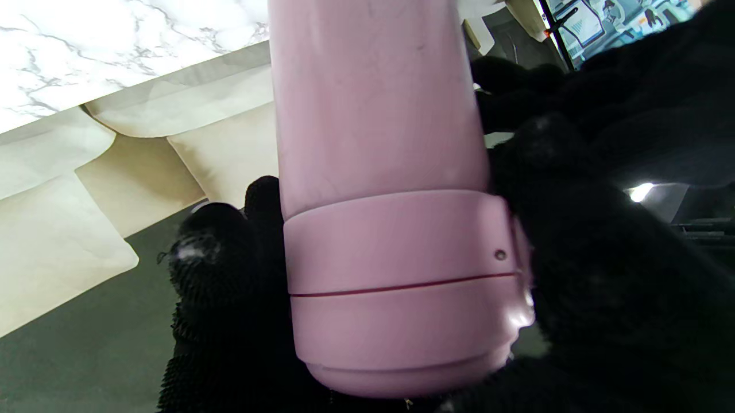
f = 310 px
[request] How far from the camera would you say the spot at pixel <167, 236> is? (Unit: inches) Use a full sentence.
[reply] Along the camera's viewing axis, the spot at pixel <167, 236> is 17.9 inches out.
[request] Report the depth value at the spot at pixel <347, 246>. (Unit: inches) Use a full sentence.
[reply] The camera's distance to the spot at pixel <347, 246> comes out to 2.9 inches.
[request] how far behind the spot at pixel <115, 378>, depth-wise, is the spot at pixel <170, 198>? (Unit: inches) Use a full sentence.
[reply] The extra depth of the spot at pixel <170, 198> over the spot at pixel <115, 378> is 3.0 inches.
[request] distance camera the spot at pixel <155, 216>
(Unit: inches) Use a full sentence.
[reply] The spot at pixel <155, 216> lies at roughly 17.8 inches from the camera.
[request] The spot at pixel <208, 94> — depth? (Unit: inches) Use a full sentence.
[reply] The spot at pixel <208, 94> is at a depth of 19.7 inches.
